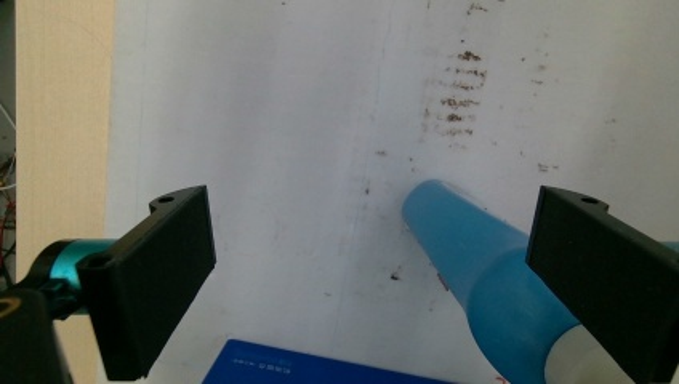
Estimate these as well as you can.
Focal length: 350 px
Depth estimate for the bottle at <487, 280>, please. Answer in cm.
12.5cm
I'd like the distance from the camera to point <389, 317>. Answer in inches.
11.6in
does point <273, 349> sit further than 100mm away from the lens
yes
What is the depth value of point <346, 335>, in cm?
29.8cm
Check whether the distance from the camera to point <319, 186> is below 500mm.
yes
